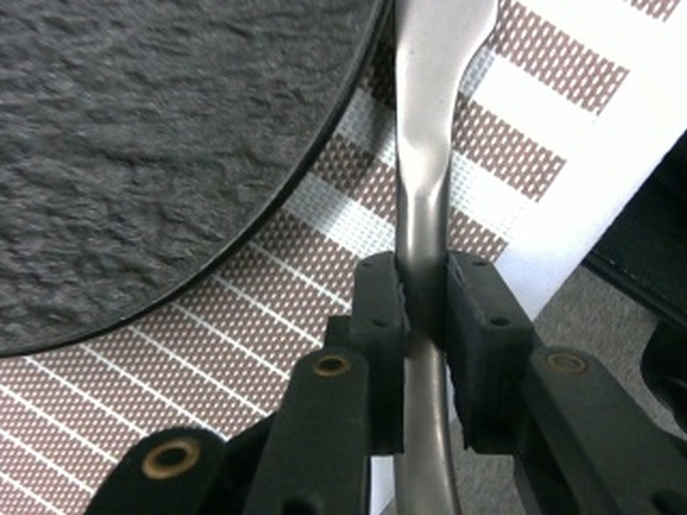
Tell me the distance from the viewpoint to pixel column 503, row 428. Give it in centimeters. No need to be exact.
8cm
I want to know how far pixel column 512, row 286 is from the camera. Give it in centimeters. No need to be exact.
11cm
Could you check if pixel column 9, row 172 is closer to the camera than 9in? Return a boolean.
true
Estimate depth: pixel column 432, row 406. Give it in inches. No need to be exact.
4in
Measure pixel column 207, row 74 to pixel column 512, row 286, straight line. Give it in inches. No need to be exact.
3in
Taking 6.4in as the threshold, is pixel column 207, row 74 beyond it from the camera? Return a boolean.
false
